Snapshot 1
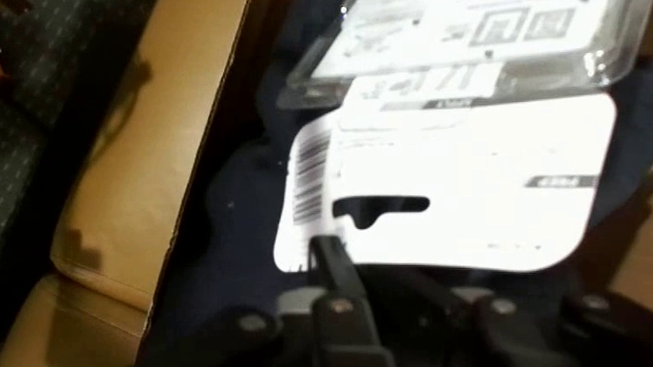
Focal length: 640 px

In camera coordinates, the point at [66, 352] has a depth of 59 cm.
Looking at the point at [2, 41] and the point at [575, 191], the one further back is the point at [2, 41].
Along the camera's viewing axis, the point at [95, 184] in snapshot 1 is 63 cm out.
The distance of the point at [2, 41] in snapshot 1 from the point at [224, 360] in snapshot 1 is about 119 cm.
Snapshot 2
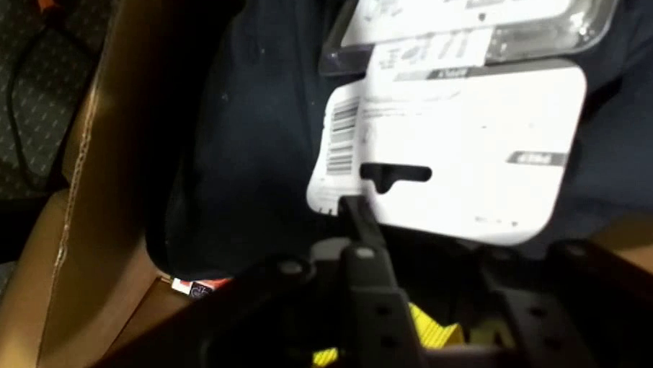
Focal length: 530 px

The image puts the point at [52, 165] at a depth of 99 cm.
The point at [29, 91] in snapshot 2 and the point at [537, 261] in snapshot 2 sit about 109 cm from each other.
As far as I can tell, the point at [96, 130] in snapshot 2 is 20 cm from the camera.
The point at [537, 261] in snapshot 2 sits 13 cm from the camera.
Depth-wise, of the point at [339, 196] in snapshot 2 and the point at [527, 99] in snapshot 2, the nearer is the point at [527, 99] in snapshot 2.
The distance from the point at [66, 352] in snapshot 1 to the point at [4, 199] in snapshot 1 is 60 cm.
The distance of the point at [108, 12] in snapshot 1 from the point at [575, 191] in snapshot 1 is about 112 cm.
